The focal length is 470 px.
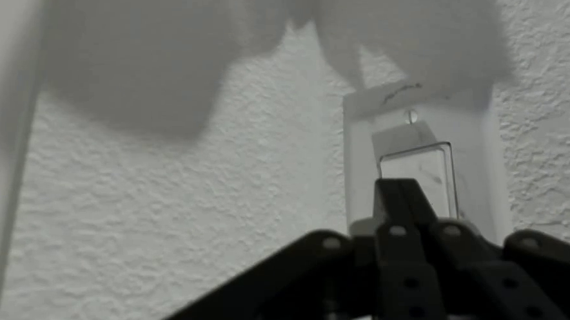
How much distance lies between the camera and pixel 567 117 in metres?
0.17

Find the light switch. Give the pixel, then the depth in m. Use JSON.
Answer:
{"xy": [423, 168], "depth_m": 0.196}

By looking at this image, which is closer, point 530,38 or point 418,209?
point 418,209

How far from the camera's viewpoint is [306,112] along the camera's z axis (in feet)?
0.79

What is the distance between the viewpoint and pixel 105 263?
15.3cm

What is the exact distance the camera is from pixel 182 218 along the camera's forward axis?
0.18 metres

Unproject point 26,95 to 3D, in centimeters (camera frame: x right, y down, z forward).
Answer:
(-7.5, -1.9, 14.2)

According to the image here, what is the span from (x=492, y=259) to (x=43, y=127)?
131mm

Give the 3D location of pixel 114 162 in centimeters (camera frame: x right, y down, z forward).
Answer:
(-5.7, 0.1, 16.1)

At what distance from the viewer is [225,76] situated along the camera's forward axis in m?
0.21

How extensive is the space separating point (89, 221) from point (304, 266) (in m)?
0.08

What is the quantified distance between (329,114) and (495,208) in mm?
99

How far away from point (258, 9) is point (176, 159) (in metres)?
0.09

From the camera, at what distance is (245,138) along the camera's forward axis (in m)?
0.21

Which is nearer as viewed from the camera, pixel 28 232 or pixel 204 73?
pixel 28 232

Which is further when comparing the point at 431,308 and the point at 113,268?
the point at 113,268

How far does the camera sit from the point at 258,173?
208 millimetres

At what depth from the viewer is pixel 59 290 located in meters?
0.14
